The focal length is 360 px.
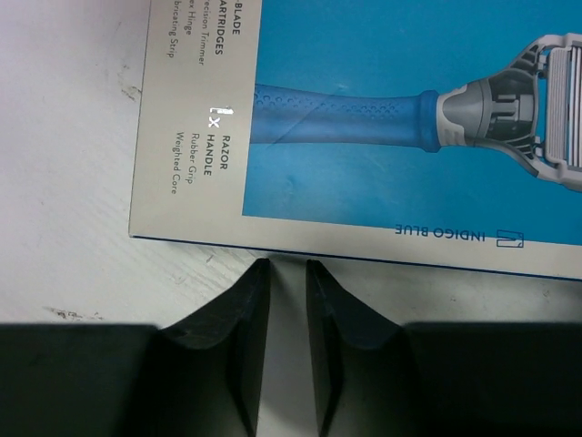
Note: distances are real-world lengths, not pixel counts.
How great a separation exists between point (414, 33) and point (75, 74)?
149 millimetres

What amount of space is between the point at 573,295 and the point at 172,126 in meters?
0.17

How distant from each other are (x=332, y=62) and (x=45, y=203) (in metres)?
0.14

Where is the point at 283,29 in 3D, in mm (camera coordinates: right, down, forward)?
(-2, -64, 122)

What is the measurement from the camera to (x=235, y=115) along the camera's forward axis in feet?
0.41

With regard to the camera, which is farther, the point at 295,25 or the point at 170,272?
the point at 170,272

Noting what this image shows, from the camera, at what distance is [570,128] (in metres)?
0.11

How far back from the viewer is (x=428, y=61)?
0.384 feet

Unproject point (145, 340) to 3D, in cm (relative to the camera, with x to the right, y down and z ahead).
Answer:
(-1.4, 1.2, 3.3)

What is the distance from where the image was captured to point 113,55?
16.3cm

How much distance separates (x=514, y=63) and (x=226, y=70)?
95 mm

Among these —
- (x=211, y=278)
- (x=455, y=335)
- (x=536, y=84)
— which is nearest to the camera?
(x=455, y=335)

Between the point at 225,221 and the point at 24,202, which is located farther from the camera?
the point at 24,202

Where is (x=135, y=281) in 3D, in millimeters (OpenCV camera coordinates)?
(-69, 29, 160)

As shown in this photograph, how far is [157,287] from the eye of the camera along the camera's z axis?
0.521 feet

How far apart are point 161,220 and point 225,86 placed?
0.169ft

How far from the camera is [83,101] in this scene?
0.16 metres

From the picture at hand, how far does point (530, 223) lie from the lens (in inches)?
4.40

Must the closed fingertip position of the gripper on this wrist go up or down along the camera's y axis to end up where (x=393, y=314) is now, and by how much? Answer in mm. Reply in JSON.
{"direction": "down", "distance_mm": 22}

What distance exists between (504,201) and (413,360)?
10.2 centimetres

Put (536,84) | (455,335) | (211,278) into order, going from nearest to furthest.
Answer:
(455,335), (536,84), (211,278)

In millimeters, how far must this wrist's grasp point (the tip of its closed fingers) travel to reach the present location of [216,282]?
31

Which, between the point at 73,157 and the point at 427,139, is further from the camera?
the point at 73,157

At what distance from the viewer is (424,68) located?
0.385 ft

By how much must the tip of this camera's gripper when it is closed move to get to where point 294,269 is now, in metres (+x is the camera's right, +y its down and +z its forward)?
(0.005, 0.004, 0.003)

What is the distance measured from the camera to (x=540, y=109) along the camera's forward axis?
0.11 metres

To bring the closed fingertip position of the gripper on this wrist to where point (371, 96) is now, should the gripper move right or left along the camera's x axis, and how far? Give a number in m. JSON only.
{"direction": "right", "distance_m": 0.030}
